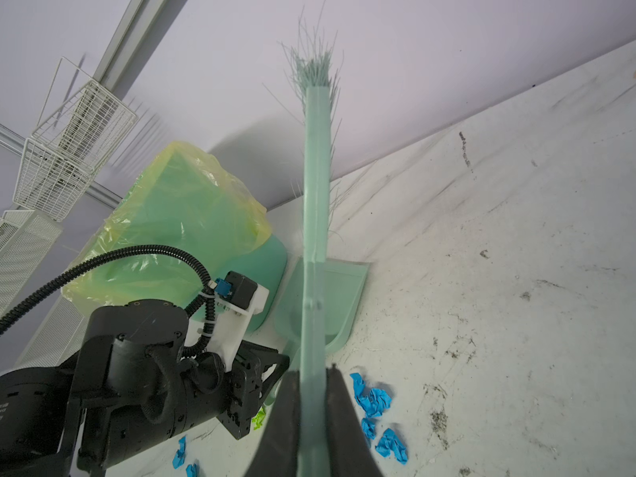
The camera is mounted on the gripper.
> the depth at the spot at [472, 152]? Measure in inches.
Roughly 15.0 inches.
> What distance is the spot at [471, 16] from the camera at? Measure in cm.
It's 34.1 centimeters away.
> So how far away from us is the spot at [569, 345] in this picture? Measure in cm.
About 23.3 centimeters.
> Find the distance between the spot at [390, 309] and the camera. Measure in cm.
Close to 34.5 centimeters.
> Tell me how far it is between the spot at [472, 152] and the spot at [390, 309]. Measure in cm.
Best guess: 23.6 centimeters.
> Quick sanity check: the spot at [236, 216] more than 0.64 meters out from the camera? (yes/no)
no
